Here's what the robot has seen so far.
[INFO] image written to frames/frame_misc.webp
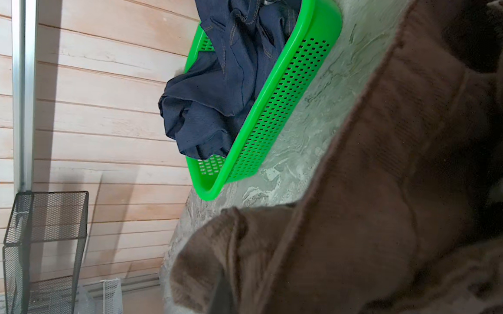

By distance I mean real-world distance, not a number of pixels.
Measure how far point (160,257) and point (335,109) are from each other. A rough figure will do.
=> 0.82 metres
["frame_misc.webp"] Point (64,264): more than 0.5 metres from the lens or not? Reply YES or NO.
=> YES
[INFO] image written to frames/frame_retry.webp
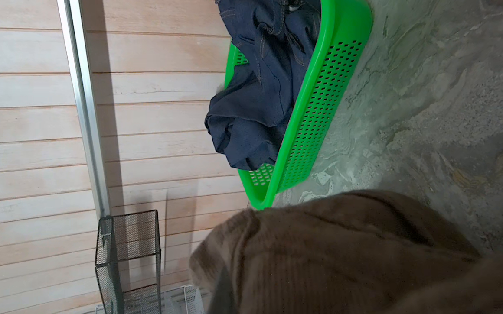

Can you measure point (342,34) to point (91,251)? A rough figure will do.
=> 0.81 metres
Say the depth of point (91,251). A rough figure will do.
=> 0.80 metres
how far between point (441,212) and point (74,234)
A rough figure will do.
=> 0.78 metres
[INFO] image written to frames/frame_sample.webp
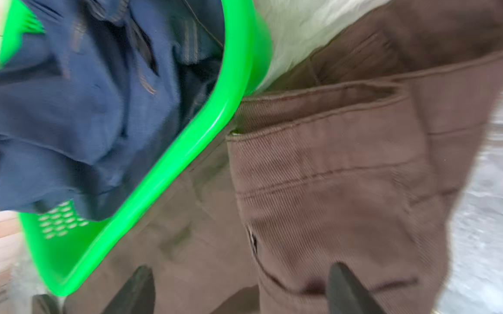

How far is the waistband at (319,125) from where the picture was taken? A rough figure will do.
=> 0.16 metres
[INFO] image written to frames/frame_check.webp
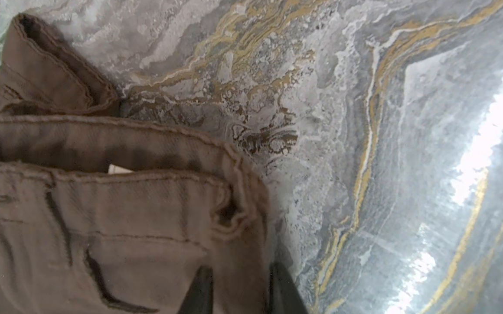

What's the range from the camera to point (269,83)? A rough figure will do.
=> 0.14 metres
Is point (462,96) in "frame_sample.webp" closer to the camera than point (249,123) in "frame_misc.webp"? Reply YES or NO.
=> YES
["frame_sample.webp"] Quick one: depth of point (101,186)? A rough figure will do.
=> 0.30 metres
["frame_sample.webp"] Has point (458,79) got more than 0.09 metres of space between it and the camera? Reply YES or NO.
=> YES
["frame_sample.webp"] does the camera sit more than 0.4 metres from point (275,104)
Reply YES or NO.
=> NO
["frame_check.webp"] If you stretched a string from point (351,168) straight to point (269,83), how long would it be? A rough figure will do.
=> 0.05 metres
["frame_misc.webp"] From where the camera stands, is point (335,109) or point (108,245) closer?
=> point (335,109)
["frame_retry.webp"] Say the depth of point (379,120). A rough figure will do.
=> 0.36 metres
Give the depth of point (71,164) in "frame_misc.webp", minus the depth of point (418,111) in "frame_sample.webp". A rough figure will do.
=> 0.49 metres
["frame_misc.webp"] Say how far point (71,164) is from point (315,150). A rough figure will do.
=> 0.54 metres
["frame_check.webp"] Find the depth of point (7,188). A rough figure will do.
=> 0.15 metres
